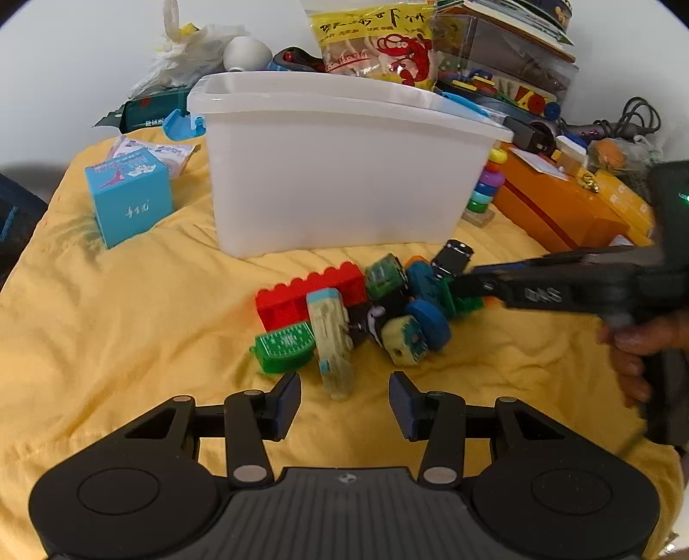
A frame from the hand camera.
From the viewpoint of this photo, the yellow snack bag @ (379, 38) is 45.4 centimetres away.
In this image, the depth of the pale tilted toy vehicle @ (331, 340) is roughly 18.9 centimetres.
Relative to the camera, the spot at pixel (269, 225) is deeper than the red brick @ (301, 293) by 4.4 centimetres.
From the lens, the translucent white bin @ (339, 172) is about 23.1 centimetres away.
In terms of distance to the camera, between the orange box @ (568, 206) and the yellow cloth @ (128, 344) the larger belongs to the orange box.
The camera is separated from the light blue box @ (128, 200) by 24.2 centimetres.
